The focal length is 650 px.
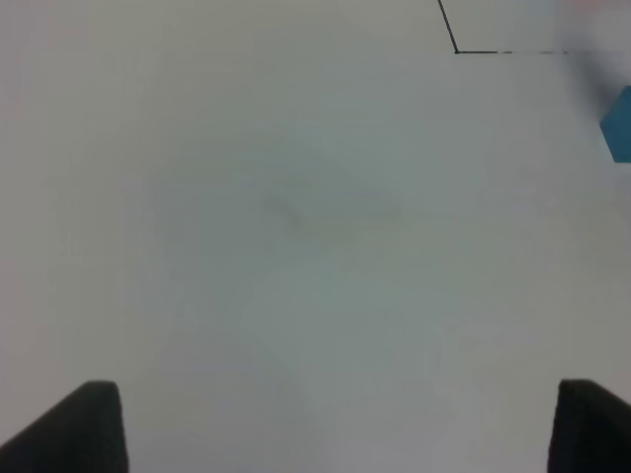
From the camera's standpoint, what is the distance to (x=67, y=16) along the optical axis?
0.512 meters

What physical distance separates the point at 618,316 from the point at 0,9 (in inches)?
19.51

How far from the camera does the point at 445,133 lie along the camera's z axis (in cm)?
47.2

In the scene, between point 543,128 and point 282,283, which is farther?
point 543,128

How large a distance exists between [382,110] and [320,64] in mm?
65

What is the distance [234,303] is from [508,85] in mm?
287

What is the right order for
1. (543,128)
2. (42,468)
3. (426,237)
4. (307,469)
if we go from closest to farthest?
(42,468) < (307,469) < (426,237) < (543,128)

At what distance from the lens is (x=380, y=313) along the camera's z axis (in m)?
0.377

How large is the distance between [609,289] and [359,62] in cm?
24.9

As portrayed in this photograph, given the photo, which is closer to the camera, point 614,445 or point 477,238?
point 614,445

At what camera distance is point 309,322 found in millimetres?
369

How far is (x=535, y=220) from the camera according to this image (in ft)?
1.409

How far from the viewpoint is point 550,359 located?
36.8cm

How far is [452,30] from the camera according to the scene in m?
0.545

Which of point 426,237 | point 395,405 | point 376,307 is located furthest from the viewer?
point 426,237

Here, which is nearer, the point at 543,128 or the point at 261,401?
the point at 261,401

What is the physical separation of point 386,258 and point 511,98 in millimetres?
189

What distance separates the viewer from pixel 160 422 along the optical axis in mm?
106

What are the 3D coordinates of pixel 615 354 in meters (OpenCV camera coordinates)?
(0.173, 0.068, 0.374)

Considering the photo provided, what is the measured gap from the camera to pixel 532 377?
36.0 cm

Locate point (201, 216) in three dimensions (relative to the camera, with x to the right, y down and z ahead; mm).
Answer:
(-71, -12, 409)

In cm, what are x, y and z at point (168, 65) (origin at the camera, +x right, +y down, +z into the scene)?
(-10.9, -12.7, 48.9)

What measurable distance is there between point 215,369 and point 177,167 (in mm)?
148
